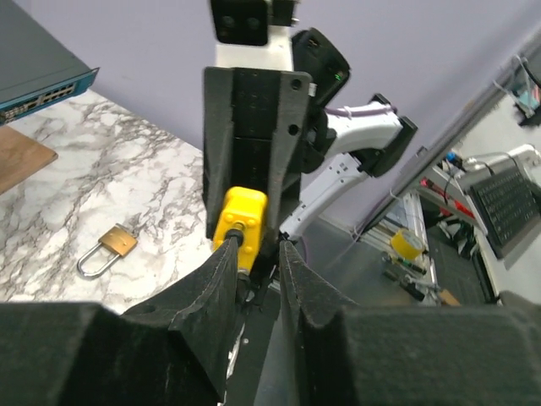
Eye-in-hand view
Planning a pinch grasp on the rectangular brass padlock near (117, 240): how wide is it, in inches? Roughly 2.3 inches.
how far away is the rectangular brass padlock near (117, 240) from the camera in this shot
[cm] It's about 63.9 centimeters away.
